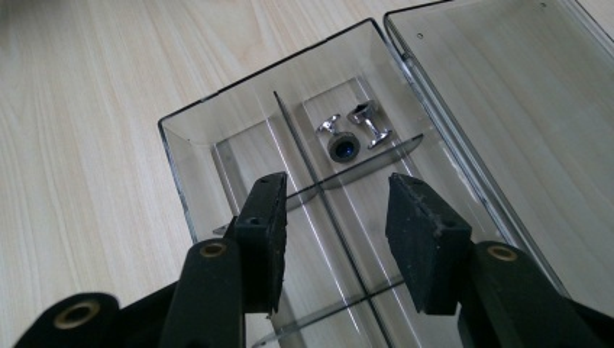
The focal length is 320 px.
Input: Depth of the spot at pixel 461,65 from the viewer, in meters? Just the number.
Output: 0.191
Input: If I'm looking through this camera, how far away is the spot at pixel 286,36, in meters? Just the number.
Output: 0.217
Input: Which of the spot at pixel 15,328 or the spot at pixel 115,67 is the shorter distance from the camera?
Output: spot at pixel 15,328
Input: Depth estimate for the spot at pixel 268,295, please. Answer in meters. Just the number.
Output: 0.074
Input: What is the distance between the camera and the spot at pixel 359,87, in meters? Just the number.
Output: 0.198
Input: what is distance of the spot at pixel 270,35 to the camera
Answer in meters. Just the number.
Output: 0.220
